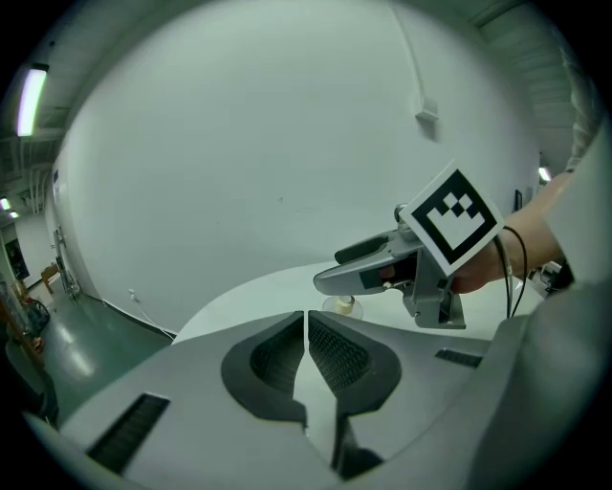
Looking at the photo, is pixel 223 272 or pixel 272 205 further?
pixel 223 272

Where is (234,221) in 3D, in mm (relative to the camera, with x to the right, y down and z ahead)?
(-262, -83, 491)

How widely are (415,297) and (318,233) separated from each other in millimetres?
406

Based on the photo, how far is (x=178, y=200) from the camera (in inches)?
17.92

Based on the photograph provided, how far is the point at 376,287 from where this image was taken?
138 mm

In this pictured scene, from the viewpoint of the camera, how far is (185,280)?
59.3 centimetres

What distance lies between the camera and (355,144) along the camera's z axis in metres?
0.399

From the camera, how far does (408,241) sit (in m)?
0.122

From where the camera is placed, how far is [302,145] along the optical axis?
0.404 meters

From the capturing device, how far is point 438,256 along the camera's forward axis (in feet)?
0.289

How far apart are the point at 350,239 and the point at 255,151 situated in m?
0.446

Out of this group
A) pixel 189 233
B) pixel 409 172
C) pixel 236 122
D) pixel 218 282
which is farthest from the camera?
pixel 218 282

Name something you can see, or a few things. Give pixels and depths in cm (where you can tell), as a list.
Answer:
- pale wall (286, 144): 40.1 cm
- bottle (343, 304)

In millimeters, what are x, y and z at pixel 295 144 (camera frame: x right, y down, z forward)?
(-34, -314, 403)

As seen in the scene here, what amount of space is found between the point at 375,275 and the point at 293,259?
427 millimetres

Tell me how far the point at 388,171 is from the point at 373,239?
374mm

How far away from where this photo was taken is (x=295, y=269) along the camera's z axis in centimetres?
47.0

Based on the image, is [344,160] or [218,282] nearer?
[344,160]
